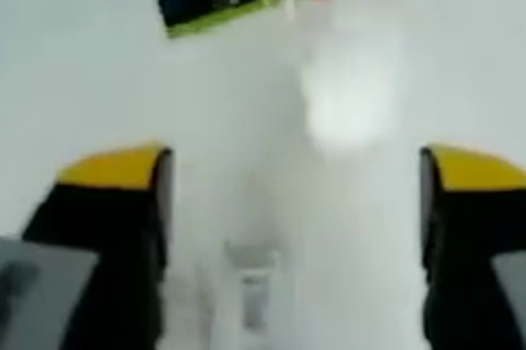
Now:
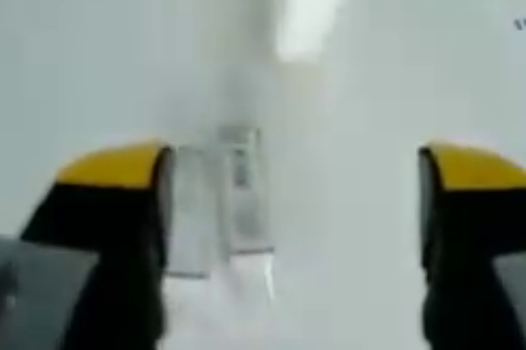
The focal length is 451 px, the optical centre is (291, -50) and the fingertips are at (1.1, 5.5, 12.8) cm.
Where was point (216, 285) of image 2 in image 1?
out of view
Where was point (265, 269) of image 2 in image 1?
out of view
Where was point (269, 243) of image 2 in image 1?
out of view
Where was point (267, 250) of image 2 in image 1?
out of view
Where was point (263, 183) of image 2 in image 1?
[285, 325]
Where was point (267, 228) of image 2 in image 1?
out of view
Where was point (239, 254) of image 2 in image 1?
out of view
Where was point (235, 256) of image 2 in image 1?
out of view
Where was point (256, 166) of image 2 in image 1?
[277, 301]
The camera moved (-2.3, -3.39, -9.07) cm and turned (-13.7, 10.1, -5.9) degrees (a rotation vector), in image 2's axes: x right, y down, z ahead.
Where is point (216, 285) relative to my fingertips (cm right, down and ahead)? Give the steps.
Same point in image 1: out of view, so can't triangulate
Depth by eye ~ 22.4 cm
Right of the camera ~ -4.8 cm
Down from the camera ~ 21.1 cm
From the fingertips = (right, down, depth) - fingertips = (-4.8, 21.1, 22.4) - (1.1, 5.5, 12.8) = (-5.9, 15.6, 9.6) cm
If I closed now, would that point be between the fingertips? no
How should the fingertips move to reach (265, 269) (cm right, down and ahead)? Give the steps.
Same point in image 1: out of view, so can't triangulate
Depth by eye ~ 22.1 cm
Right of the camera ~ -1.6 cm
Down from the camera ~ 19.2 cm
From the fingertips = (right, down, depth) - fingertips = (-1.6, 19.2, 22.1) - (1.1, 5.5, 12.8) = (-2.7, 13.7, 9.3) cm
If I closed now, would that point be between the fingertips? no
